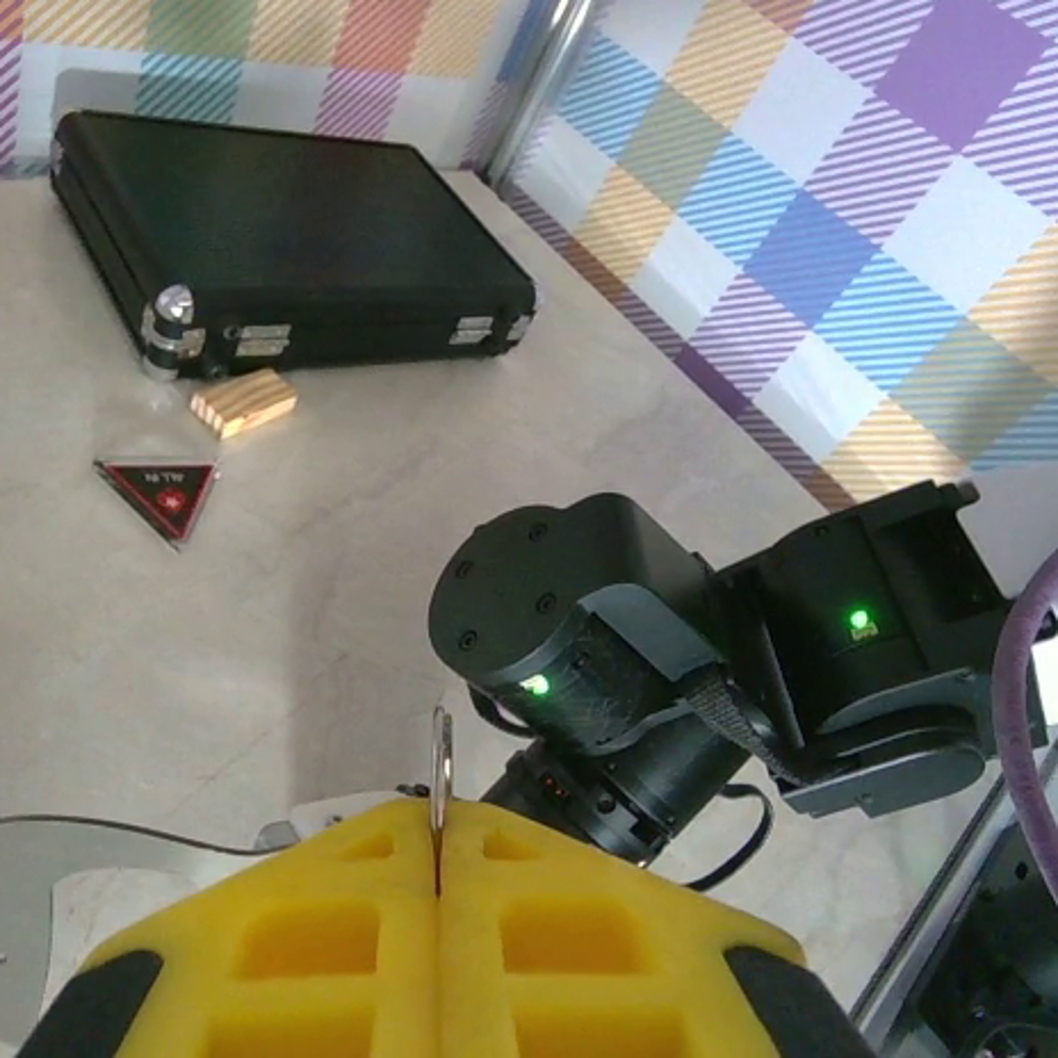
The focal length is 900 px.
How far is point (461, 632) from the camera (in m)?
0.27
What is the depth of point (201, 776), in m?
0.39
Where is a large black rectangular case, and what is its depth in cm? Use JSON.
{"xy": [247, 249], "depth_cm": 54.4}
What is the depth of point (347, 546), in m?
0.51
